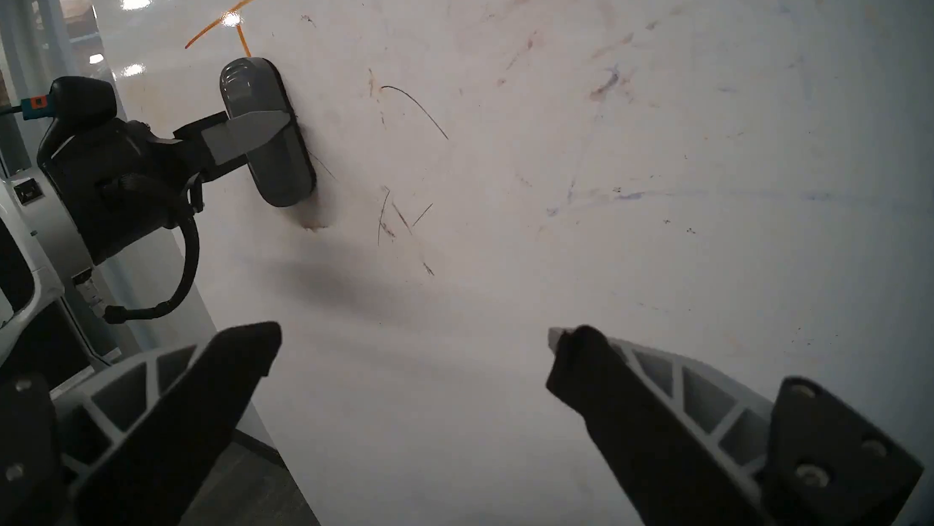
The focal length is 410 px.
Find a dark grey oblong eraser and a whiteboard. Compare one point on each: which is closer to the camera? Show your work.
Dark grey oblong eraser: pixel (250, 84), depth ≈ 31.3 cm
Whiteboard: pixel (619, 69), depth ≈ 20.7 cm
Comparison: 20.7 < 31.3
Closer: whiteboard
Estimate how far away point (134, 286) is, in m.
1.543
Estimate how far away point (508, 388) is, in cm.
33.9
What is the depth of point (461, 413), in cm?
38.4
